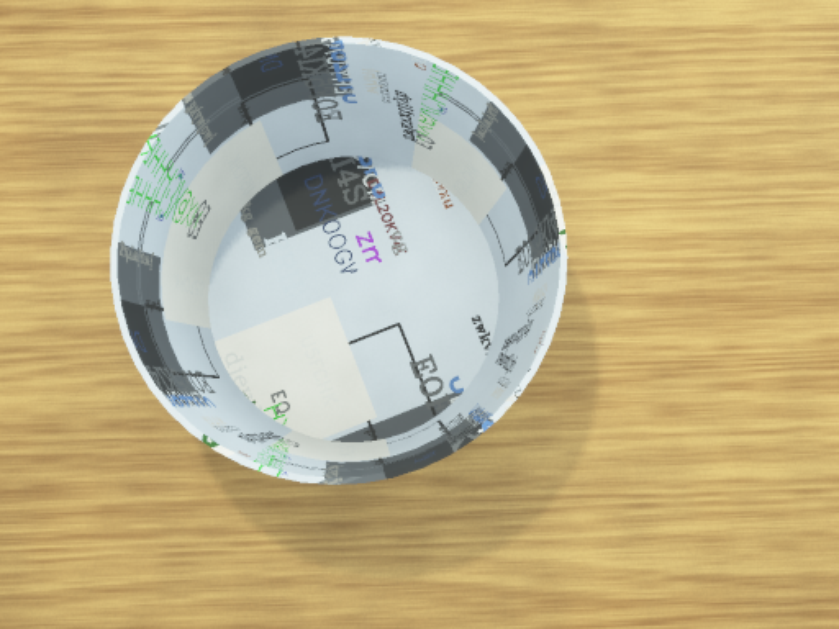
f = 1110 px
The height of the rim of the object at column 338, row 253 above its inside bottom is 7 cm.
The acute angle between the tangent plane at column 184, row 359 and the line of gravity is 10°.
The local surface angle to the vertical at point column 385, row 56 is 8°.
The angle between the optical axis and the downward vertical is 9°.
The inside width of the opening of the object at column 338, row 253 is 12 cm.
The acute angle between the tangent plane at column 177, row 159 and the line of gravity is 9°.
